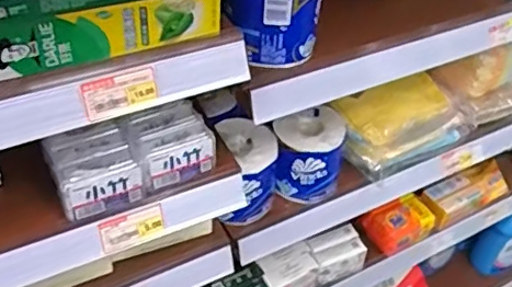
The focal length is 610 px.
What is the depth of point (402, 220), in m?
1.165
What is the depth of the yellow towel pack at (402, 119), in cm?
99.1
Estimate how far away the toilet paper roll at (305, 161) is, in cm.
91.3
